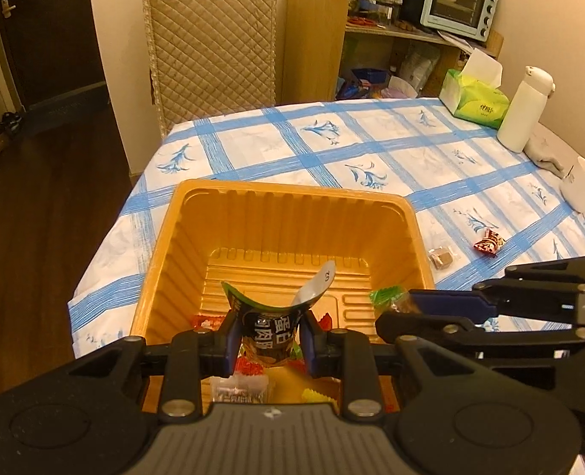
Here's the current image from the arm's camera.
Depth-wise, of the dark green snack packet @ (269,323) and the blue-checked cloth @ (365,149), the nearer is the dark green snack packet.
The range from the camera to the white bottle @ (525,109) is 45.2 centimetres.
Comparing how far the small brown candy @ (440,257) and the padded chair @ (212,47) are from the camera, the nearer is the small brown candy.
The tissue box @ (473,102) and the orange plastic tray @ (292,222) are 51.3 centimetres apart.
